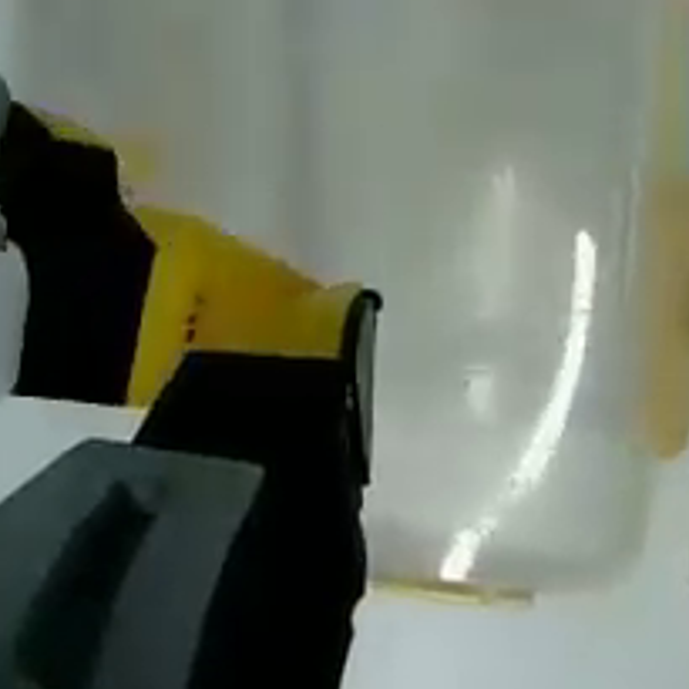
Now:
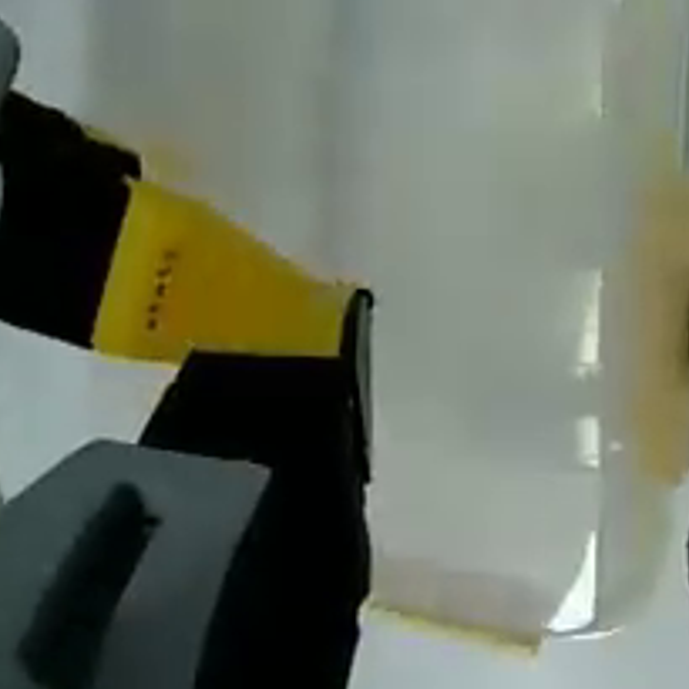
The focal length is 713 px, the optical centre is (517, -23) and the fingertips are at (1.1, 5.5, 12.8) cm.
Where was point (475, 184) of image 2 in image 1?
[470, 173]
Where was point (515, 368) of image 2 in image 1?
[508, 349]
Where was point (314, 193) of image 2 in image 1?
[287, 181]
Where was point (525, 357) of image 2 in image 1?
[518, 339]
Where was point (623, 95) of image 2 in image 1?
[634, 101]
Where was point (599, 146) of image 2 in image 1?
[605, 149]
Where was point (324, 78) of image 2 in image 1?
[302, 66]
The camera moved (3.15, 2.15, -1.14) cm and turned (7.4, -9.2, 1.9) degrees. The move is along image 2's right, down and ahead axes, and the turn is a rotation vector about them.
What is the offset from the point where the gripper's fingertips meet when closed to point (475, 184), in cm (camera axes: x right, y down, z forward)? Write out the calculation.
Match in image 1: (470, 173)
Lens distortion: small
With the camera's turn undone = (470, 173) rotated by (-7.4, 9.2, -1.9) degrees = (594, 277)
Disparity in x = 594 − 475 = 119 px
Pixels from centre = 594 − 517 = 77 px
Depth = (focal length × move right − pixels from centre × move ahead) / disparity = (713 × 3.15 − 77 × (-1.14)) / 119 = (2245.95 − (-87.78)) / 119 = 2333.73 / 119 = 19.6 cm
Right of the camera ≈ -1.2 cm
Down from the camera ≈ 5.9 cm
From the fingertips = (right, down, depth) − fingertips = (-1.2, 5.9, 19.6) − (1.1, 5.5, 12.8) = (-2.3, 0.4, 6.8) cm
Between the fingers? no
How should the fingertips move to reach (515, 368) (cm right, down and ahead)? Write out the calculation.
Match in image 1: (508, 349)
Lens distortion: noticeable, but triangulation still works here
With the camera's turn undone = (508, 349) rotated by (-7.4, 9.2, -1.9) degrees = (643, 480)
Disparity in x = 643 − 515 = 128 px
Pixels from centre = 643 − 517 = 126 px
Depth = (focal length × move right − pixels from centre × move ahead) / disparity = (713 × 3.15 − 126 × (-1.14)) / 128 = (2245.95 − (-143.64)) / 128 = 2389.59 / 128 = 18.7 cm
Right of the camera ≈ 0.0 cm
Down from the camera ≈ 11.5 cm
From the fingertips = (right, down, depth) − fingertips = (0.0, 11.5, 18.7) − (1.1, 5.5, 12.8) = (-1.1, 6.0, 5.9) cm
Between the fingers? no
